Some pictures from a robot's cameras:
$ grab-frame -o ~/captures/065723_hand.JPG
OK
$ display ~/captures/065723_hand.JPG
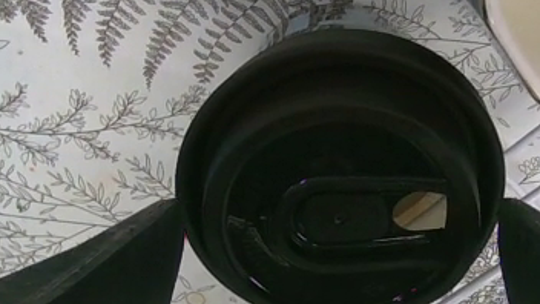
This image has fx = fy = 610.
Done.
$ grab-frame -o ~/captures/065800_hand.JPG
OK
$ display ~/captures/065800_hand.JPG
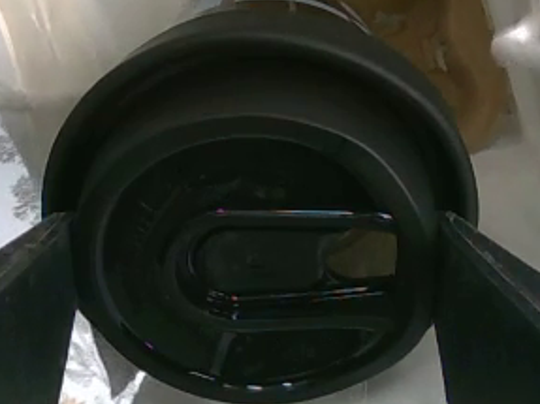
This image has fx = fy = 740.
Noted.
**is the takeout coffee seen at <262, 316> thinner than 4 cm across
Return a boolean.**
false

